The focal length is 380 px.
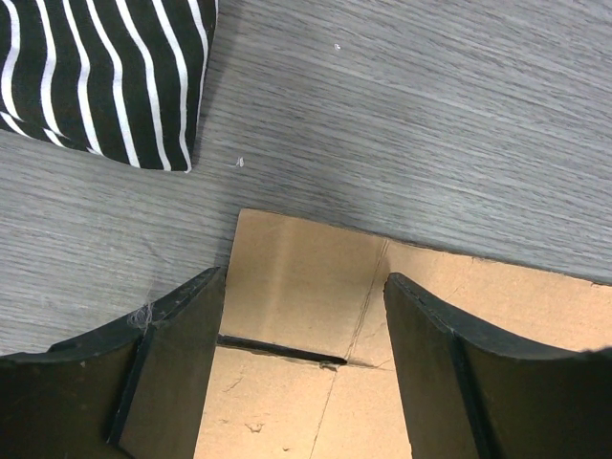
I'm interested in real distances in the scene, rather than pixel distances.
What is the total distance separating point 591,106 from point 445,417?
139 millimetres

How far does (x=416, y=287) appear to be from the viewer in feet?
0.399

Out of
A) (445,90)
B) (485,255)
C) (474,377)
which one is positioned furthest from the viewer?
(485,255)

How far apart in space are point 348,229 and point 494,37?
0.089 meters

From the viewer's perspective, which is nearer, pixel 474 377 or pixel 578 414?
pixel 578 414

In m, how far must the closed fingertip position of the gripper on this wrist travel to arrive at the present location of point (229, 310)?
0.033

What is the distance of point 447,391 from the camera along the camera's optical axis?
8.3 cm

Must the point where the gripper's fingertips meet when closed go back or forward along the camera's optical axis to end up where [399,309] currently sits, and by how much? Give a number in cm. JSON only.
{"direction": "back", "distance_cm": 2.4}

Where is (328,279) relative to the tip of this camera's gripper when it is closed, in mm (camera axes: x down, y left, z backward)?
(3, -11, -6)

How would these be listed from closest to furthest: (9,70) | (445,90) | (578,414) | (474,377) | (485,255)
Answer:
1. (578,414)
2. (474,377)
3. (9,70)
4. (445,90)
5. (485,255)

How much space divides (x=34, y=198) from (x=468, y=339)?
149mm

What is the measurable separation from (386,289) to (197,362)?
7.4cm

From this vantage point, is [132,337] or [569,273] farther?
[569,273]

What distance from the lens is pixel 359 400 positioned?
0.564ft

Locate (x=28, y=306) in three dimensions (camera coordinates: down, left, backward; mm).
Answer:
(30, 110, -146)

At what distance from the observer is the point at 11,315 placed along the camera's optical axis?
14.6 centimetres

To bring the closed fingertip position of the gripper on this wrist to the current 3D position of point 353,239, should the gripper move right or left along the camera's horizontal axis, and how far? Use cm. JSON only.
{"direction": "right", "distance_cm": 2.1}

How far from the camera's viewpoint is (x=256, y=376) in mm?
163

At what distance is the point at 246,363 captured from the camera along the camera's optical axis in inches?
6.33

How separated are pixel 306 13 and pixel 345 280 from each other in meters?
0.101

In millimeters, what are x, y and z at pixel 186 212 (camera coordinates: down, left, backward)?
(-7, 46, -143)

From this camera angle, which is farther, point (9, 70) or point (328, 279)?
point (328, 279)

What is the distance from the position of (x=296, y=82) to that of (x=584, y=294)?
6.27 inches

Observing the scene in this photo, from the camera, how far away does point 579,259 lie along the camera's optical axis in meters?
0.166

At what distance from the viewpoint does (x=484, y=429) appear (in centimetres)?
6.8

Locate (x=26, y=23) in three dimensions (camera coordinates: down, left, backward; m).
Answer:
(-0.060, 0.081, -0.107)

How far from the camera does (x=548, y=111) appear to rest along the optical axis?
0.480ft
